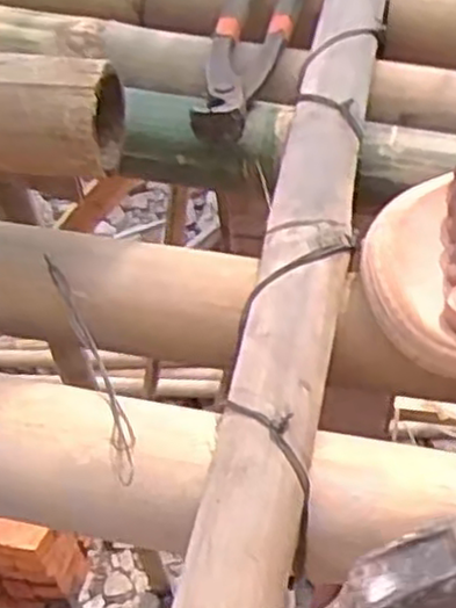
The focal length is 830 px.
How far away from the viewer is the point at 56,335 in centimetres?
40.9

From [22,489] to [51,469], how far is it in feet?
0.049

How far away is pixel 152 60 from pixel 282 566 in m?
0.327

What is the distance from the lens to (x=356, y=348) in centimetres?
37.5

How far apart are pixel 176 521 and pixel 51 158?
0.157 meters

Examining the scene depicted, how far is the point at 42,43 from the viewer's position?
51.1cm

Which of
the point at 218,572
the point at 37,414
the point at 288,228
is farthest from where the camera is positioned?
the point at 288,228

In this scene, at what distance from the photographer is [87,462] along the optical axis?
12.96 inches

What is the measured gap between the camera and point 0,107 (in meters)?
0.343

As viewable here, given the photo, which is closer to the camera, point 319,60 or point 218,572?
point 218,572

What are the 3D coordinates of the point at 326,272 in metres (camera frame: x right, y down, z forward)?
(0.044, -0.014, 0.369)

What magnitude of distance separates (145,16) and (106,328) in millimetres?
263

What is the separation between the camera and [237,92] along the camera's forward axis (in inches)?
17.29

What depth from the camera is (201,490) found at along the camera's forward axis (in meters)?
0.320

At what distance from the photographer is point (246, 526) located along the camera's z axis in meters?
0.290

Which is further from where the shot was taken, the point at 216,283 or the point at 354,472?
the point at 216,283

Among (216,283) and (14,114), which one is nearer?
(14,114)

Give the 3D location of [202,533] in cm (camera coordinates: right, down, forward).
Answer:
(-0.9, 8.3, 29.7)

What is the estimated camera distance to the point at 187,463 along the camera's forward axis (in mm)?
323

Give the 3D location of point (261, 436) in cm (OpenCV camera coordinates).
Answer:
(1.3, 5.1, 31.2)

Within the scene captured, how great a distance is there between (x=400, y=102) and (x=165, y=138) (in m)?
0.136

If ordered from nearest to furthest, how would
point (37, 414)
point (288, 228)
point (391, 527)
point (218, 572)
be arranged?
point (218, 572) < point (391, 527) < point (37, 414) < point (288, 228)

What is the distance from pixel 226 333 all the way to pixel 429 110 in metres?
0.194
